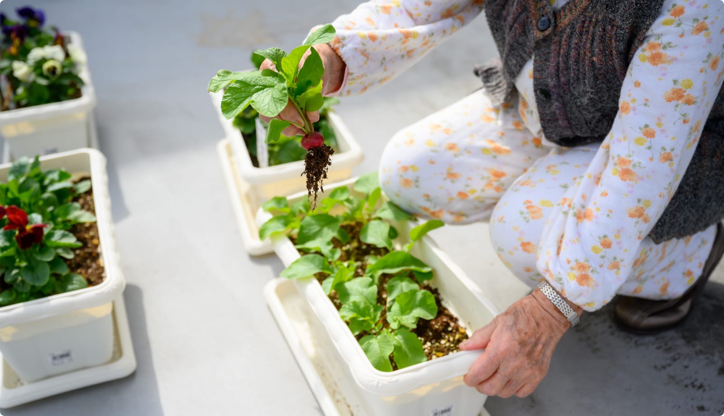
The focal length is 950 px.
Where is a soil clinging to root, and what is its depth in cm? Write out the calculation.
Position in the image: (316, 171)
Opposite edges: (311, 208), (322, 144)
Apparent span = sqrt((322 - 311)^2 + (208 - 144)^2) = 65 px
Actual span: about 7.7 cm
Distance = focal length * actual span / apparent span = 950 * 7.7 / 65 = 112.5 cm
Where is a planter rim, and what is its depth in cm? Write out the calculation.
Position in the image: (350, 343)
Opposite edges: (257, 221), (450, 378)
Apparent span = sqrt((450 - 257)^2 + (378 - 221)^2) = 249 px
Actual span: about 30.2 cm
Distance = focal length * actual span / apparent span = 950 * 30.2 / 249 = 115.2 cm
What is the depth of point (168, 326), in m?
1.434
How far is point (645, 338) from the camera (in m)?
1.399
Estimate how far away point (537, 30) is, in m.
1.188
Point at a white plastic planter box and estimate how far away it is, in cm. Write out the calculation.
Position in the image: (272, 177)
Opposite edges: (229, 191), (359, 146)
Apparent span = sqrt((359 - 229)^2 + (191 - 146)^2) = 138 px
Actual span: about 23.0 cm
Distance = focal length * actual span / apparent span = 950 * 23.0 / 138 = 158.3 cm
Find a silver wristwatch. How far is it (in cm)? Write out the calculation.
Position in the image: (559, 302)
Opposite edges: (540, 282), (578, 323)
Apparent span = sqrt((578 - 540)^2 + (323 - 282)^2) = 56 px
Actual span: about 6.8 cm
Distance = focal length * actual span / apparent span = 950 * 6.8 / 56 = 115.4 cm
